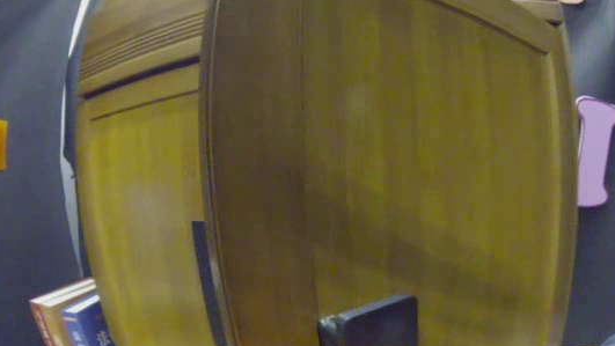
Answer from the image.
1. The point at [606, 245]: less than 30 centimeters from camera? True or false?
False
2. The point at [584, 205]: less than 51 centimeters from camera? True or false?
False
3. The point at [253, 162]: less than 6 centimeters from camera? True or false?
False
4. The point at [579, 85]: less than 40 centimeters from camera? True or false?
False
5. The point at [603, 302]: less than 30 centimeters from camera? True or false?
False
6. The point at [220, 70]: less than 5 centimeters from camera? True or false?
False
